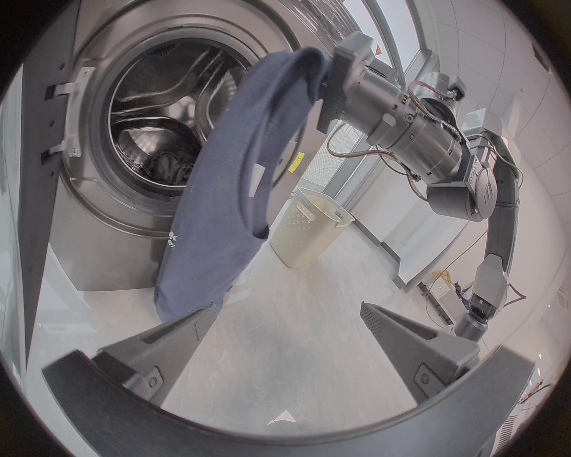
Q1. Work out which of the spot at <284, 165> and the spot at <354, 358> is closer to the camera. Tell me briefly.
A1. The spot at <284, 165> is the nearer one.

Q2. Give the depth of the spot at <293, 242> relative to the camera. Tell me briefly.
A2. Maybe 746 millimeters.

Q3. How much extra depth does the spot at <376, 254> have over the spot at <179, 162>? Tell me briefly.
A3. That's about 1497 millimeters.

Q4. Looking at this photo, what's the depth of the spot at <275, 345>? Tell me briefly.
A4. Close to 449 millimeters.

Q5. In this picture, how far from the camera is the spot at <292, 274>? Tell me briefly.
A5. About 777 millimeters.

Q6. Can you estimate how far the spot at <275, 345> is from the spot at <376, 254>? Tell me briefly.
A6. My estimate is 1850 millimeters.

